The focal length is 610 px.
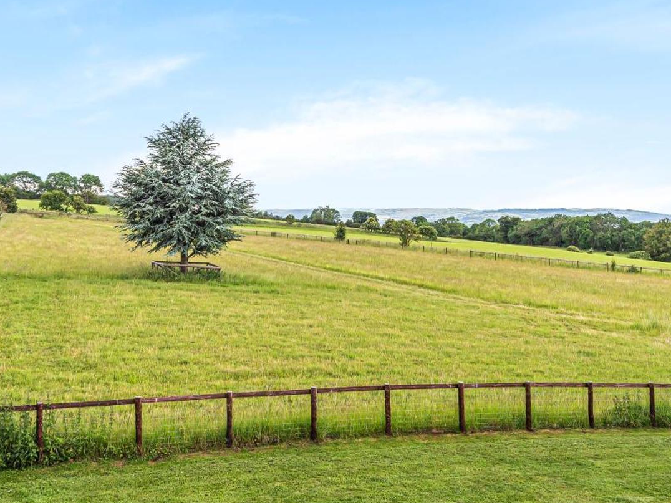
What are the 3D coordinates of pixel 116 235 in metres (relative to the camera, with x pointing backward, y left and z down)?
(-68.94, 25.73, -1.79)

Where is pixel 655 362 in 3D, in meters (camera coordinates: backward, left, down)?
(-23.74, -11.35, 3.91)

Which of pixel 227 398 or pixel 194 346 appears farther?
pixel 194 346

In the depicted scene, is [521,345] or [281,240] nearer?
[521,345]

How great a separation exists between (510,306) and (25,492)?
30.2 m

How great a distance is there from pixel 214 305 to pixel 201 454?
1751 centimetres

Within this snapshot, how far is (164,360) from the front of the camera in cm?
1914

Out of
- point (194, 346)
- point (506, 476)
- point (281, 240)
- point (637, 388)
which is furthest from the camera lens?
point (281, 240)

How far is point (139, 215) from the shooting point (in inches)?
1439

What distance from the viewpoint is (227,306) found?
95.4 ft

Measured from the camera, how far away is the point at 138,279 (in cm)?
3496

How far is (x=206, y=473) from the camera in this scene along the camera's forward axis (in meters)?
10.9

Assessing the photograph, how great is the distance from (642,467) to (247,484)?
7.49 meters

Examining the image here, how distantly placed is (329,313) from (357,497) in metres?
19.0

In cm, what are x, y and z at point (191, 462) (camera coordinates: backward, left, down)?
(-1142, 272, 389)

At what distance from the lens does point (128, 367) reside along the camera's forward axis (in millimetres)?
18005

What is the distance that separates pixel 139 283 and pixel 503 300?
70.1ft

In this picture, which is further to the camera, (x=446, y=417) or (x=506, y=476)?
(x=446, y=417)

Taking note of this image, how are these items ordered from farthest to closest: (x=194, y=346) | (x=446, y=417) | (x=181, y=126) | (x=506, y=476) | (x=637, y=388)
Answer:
(x=181, y=126), (x=194, y=346), (x=637, y=388), (x=446, y=417), (x=506, y=476)

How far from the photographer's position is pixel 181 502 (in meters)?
9.66

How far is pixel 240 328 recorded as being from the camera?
80.7ft

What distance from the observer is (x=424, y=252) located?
74.4m

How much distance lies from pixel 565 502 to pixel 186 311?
772 inches
